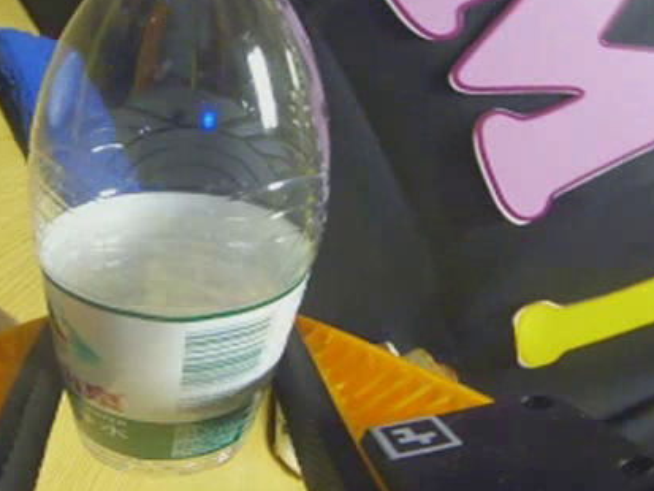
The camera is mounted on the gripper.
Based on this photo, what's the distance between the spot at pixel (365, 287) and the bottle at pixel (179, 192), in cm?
53.7 cm
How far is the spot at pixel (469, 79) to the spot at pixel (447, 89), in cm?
2.7 cm
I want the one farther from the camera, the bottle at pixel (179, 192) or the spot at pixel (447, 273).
the spot at pixel (447, 273)
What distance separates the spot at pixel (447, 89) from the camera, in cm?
48.1 cm
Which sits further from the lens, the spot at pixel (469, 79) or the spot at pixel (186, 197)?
the spot at pixel (469, 79)
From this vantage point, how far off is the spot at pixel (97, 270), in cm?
8.9 cm
